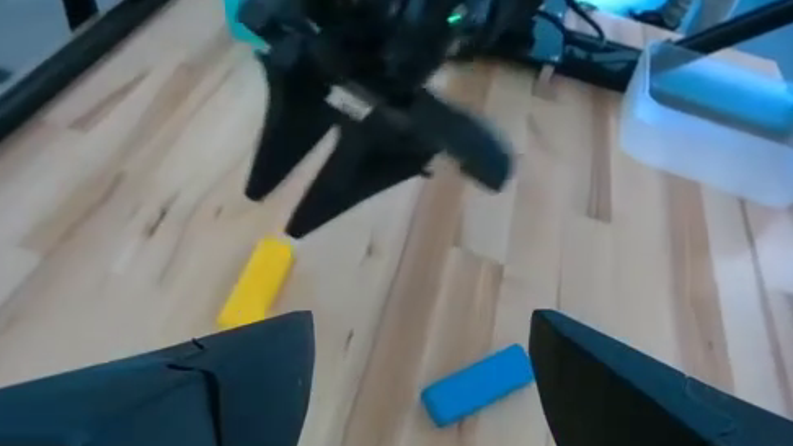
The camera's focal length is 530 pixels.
### From the fingertips, how far forward (along the gripper axis) is the yellow bar?
Options: 0.132 m | 0.225 m | 0.078 m
0.225 m

### Tell me whether the yellow bar sits left of the fingers.
Options: Yes | No
Yes

### How far is the blue block from the tool's pointing line, up or down, in the wrist camera image?
Options: up: 0.141 m | down: 0.141 m
down: 0.141 m

### How much reach is still needed along the approach axis to get level with the blue block?
Options: 0.185 m | 0.097 m | 0.051 m | 0.352 m
0.185 m

### how far left-right is the blue block relative to the hand
Options: left: 0.055 m | right: 0.055 m
right: 0.055 m

